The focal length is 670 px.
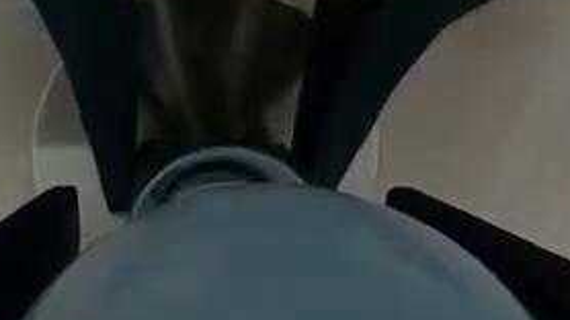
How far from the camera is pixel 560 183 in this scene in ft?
0.720

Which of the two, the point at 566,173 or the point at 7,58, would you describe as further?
the point at 566,173

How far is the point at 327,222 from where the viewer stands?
0.222 feet

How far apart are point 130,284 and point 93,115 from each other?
0.251ft

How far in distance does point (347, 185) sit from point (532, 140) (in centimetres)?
5.7

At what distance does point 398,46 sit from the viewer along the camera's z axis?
127 millimetres

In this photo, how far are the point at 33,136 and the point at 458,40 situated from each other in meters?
0.127

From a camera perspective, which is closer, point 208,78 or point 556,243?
point 208,78

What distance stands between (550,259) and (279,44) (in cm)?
10.2

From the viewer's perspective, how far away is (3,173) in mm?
187

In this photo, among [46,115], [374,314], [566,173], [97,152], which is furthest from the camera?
[566,173]

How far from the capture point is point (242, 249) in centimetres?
6.4

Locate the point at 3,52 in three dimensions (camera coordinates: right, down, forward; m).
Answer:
(-0.080, -0.030, 0.178)

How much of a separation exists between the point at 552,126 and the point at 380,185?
5.4cm

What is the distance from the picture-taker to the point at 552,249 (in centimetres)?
22.5

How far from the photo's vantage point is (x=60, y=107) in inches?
7.25

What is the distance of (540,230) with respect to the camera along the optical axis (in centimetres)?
22.2

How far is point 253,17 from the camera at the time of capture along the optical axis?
16.9 centimetres

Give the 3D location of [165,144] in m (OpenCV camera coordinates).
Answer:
(-0.027, -0.003, 0.145)

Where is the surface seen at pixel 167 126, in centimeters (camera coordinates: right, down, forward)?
(-2.7, -0.8, 15.2)

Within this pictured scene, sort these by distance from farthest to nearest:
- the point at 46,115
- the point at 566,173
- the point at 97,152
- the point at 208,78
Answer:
the point at 566,173, the point at 46,115, the point at 208,78, the point at 97,152

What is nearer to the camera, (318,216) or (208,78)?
(318,216)
